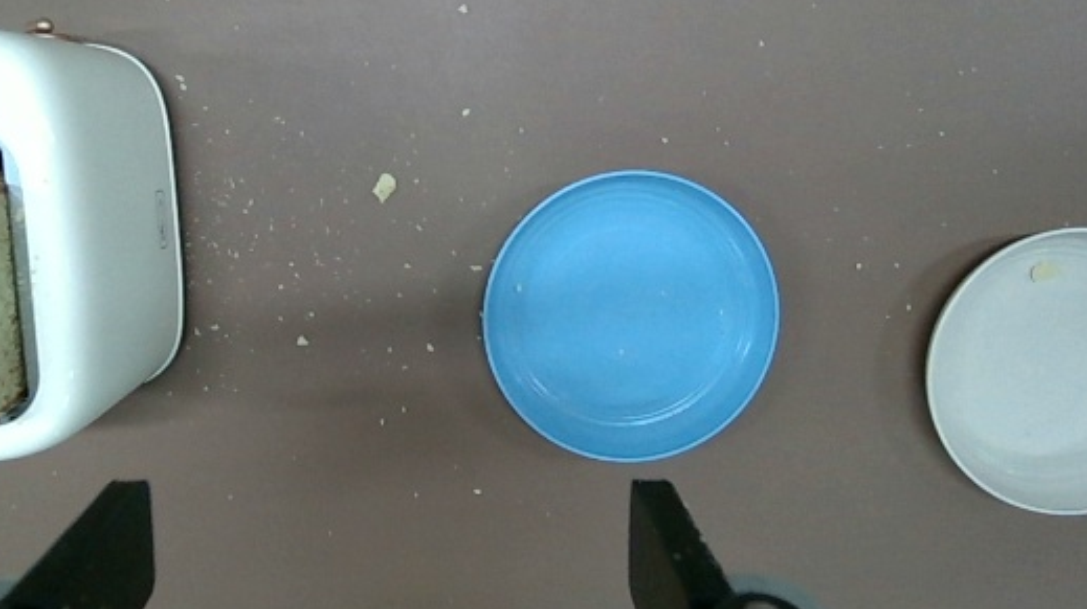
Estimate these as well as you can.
To fit around the blue plate, the fingers should spread 0.196 m.
The blue plate sits 0.557 m from the camera.
